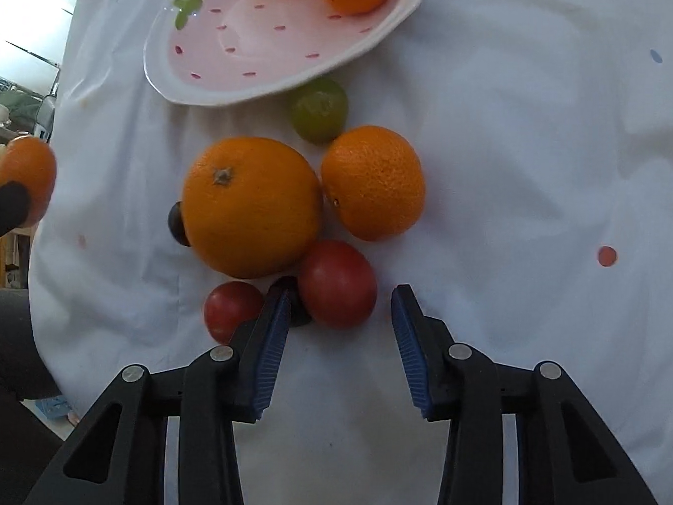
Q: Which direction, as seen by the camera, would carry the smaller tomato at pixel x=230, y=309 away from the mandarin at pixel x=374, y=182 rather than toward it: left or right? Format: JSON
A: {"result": "left"}
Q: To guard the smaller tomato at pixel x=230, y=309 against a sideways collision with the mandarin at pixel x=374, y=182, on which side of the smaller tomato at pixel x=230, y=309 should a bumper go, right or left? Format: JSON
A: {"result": "right"}
